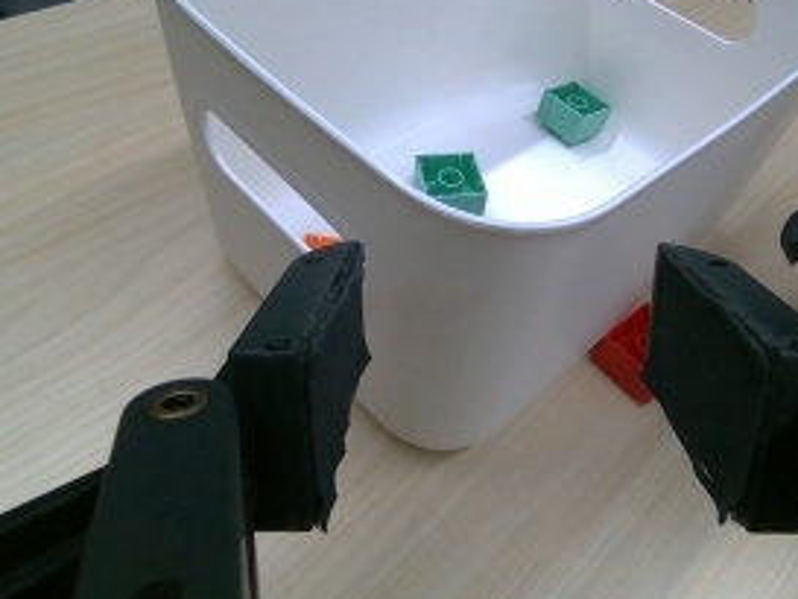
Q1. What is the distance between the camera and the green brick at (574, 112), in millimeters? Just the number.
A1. 369

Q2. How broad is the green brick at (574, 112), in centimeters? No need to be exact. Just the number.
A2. 4

